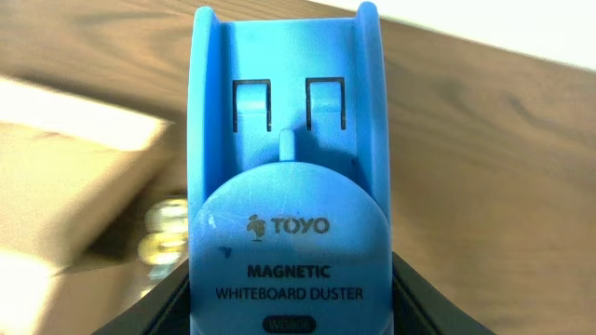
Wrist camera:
depth to pixel 462,113:
338mm.
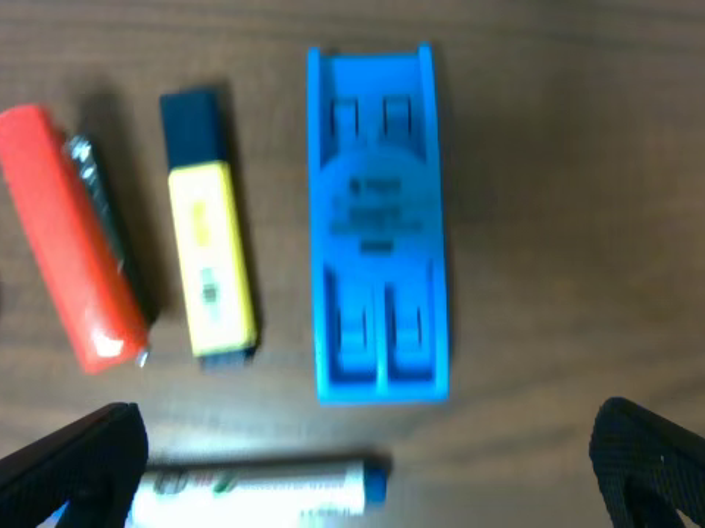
depth to pixel 11,461:
68mm.
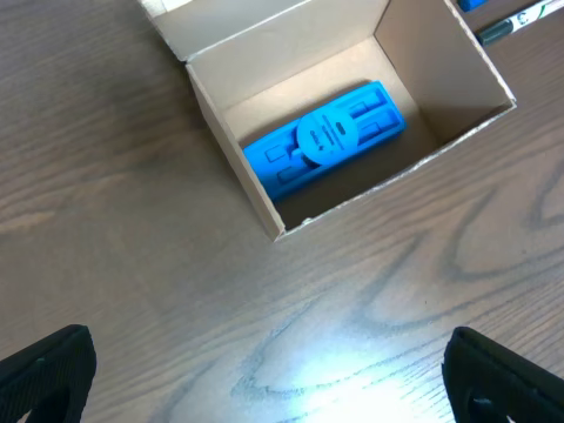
depth to pixel 381,140:
344mm.
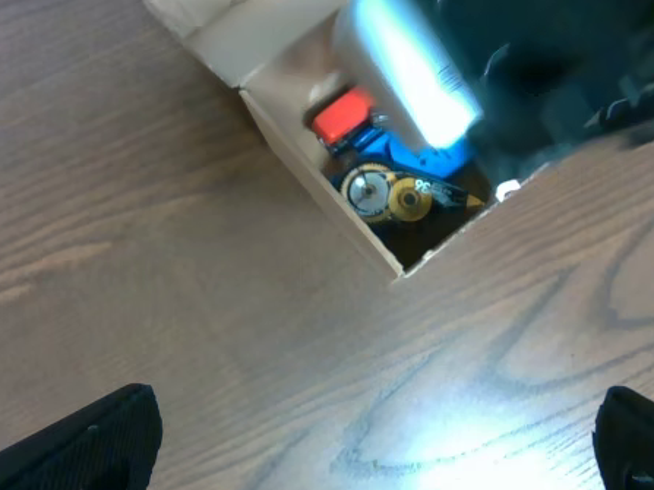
depth to pixel 346,123:
320mm.
